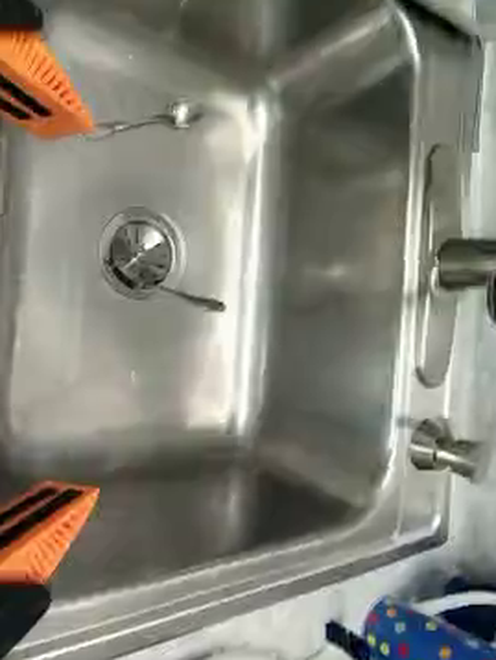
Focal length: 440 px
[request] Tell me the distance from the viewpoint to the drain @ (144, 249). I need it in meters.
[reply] 0.53
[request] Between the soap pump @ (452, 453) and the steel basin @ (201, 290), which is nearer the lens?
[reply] soap pump
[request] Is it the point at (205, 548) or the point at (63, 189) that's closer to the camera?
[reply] point at (205, 548)
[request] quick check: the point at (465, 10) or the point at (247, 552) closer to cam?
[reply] point at (247, 552)
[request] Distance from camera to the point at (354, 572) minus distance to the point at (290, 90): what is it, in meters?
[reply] -0.10
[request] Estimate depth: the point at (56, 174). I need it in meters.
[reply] 0.46
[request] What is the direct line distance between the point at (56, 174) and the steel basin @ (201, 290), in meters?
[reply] 0.23
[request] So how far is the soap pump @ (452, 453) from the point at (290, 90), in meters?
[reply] 0.46
